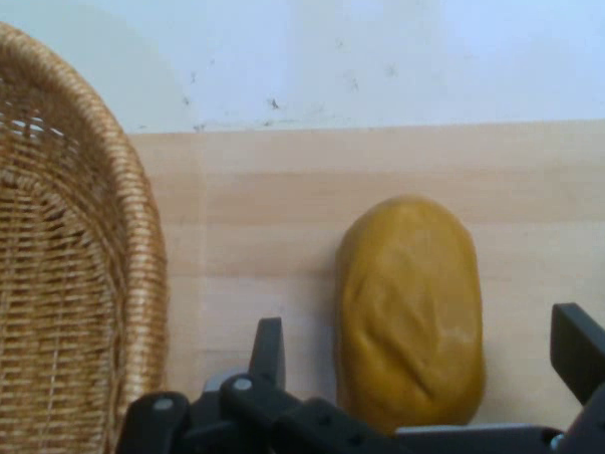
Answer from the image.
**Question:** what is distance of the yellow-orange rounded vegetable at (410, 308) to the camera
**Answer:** Around 200 mm.

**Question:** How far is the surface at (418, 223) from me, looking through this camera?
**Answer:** Around 216 mm.

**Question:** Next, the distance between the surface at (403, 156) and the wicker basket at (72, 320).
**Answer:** Around 163 mm.

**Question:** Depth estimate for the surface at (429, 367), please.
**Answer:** Around 190 mm.

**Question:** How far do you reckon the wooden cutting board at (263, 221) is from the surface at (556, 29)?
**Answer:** Around 169 mm.

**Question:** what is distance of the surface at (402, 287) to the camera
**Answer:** Around 204 mm.

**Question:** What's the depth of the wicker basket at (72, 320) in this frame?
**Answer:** Around 258 mm.

